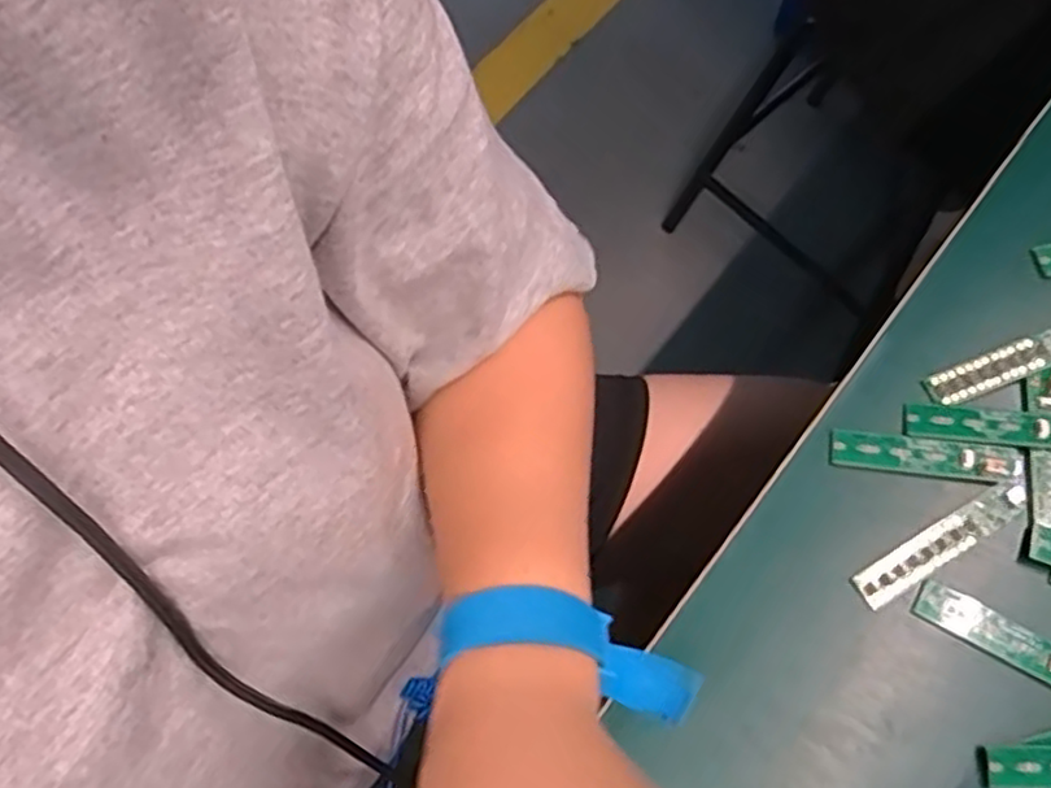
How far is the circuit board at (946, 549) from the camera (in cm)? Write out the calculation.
Edge pixels: (861, 596), (1025, 487)
Physical size ≈ 8.9 cm
Apparent size = sqrt((1025 - 861)^2 + (596 - 487)^2) = 197 px
Focal length ≈ 830 px
Depth = focal length * physical size / apparent size = 830 * 8.9 / 197 = 37.5 cm
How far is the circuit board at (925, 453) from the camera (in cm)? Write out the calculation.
Edge pixels: (828, 446), (1017, 469)
Physical size ≈ 8.8 cm
Apparent size = sqrt((1017 - 828)^2 + (469 - 446)^2) = 190 px
Depth = focal length * physical size / apparent size = 830 * 8.8 / 190 = 38.4 cm
